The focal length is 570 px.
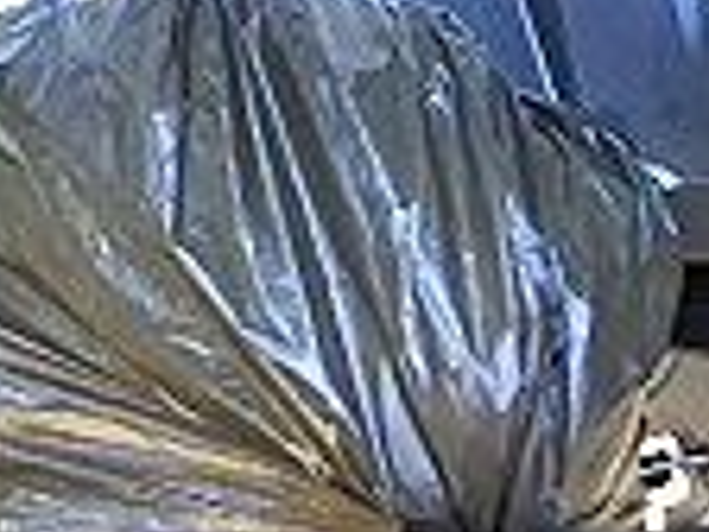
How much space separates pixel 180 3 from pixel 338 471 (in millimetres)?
126

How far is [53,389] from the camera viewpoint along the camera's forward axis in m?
0.144

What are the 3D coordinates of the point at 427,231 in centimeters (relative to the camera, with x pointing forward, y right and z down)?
(13.4, 1.7, -0.8)

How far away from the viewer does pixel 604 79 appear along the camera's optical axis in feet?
1.666

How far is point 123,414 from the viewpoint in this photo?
13.7 cm

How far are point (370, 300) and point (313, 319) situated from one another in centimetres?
1.3

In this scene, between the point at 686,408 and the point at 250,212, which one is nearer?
the point at 250,212

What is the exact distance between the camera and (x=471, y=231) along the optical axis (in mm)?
135

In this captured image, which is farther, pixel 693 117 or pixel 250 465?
pixel 693 117

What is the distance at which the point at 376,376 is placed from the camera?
123 millimetres

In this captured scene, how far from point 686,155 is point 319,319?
1.665ft

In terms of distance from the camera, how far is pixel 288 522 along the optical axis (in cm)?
12.4

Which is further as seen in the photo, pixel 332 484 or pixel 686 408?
pixel 686 408

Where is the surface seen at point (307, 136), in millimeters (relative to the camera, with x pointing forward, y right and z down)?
(139, -11, -31)

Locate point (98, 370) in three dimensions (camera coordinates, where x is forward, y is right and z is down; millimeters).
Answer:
(140, -62, 25)

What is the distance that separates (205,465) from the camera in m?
0.130

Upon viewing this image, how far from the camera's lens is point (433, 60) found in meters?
0.155

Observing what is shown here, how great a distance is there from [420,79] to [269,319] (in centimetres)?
7.4

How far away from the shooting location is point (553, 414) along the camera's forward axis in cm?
12.9

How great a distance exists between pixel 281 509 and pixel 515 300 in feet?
0.230

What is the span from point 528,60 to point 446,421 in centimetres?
47.1
